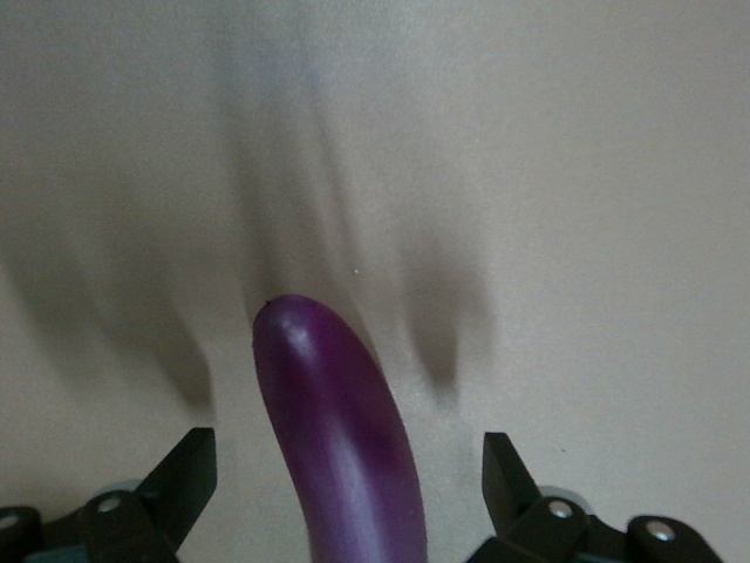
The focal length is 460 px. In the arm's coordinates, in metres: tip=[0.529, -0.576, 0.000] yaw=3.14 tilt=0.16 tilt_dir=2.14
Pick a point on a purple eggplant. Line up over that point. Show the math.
Purple eggplant: at (336, 422)
Where the gripper would land: (350, 458)
Offset right in the image ≈ -0.003 m
Offset up in the image ≈ 0.029 m
Image right, in the arm's axes = (cos(yaw), sin(yaw)) = (cos(3.14), sin(3.14)) = (-1.000, 0.002)
Image up, in the arm's axes = (-sin(yaw), cos(yaw)) = (-0.002, -1.000)
Move = offset right × image right + offset up × image up = -0.003 × (-1.000, 0.002) + 0.029 × (-0.002, -1.000) = (0.003, -0.029) m
New position = tip + move = (0.529, -0.576) + (0.003, -0.029) = (0.532, -0.605) m
Distance to move = √(0.003² + (-0.029)²) = 0.029 m
Already lined up (within 0.02 m)? 0.029 ≥ 0.02, so no
